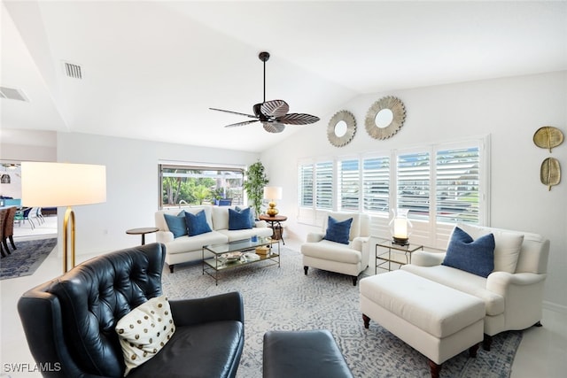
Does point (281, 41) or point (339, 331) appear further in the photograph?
point (281, 41)

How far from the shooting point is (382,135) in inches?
158

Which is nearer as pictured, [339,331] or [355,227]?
[339,331]

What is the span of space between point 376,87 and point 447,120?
1.16 m

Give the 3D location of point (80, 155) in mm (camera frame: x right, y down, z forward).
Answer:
(-3812, -631, 4410)

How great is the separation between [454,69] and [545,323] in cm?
286

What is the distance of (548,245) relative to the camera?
7.25 feet

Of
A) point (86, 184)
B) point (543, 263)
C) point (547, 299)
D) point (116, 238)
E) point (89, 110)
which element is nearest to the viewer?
point (86, 184)

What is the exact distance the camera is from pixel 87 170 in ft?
5.14

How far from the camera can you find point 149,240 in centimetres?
509

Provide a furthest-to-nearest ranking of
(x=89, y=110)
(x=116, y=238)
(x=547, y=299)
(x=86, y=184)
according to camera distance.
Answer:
1. (x=116, y=238)
2. (x=89, y=110)
3. (x=547, y=299)
4. (x=86, y=184)

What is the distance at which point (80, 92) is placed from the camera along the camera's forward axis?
326 cm

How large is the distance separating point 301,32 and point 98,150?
14.5ft

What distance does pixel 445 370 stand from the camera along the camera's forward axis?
1778mm

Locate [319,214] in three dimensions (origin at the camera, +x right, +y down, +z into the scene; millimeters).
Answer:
(787, 563, 5156)

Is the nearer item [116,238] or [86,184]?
[86,184]

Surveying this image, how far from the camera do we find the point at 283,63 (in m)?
3.13

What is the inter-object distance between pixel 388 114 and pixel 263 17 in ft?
8.61

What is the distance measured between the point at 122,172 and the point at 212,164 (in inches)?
76.0

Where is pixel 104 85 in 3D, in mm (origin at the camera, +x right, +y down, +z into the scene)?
(-2430, -1404, 3186)

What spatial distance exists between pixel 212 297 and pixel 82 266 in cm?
83

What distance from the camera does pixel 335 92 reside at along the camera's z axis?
414 cm

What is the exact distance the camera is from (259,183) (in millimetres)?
6281
